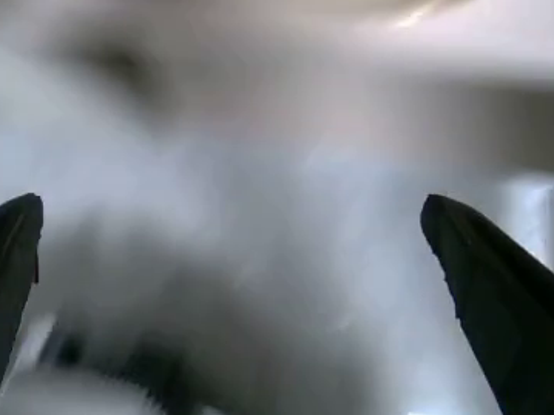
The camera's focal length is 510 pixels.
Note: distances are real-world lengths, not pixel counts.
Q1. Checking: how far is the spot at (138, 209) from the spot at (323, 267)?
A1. 26.4 centimeters

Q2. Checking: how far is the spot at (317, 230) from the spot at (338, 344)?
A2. 15.5 centimeters

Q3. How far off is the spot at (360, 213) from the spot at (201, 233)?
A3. 21.0 centimeters

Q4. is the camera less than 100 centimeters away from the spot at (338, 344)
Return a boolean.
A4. true

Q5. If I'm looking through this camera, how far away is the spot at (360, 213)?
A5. 66.1 centimeters

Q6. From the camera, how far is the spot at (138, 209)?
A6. 68.1 centimeters

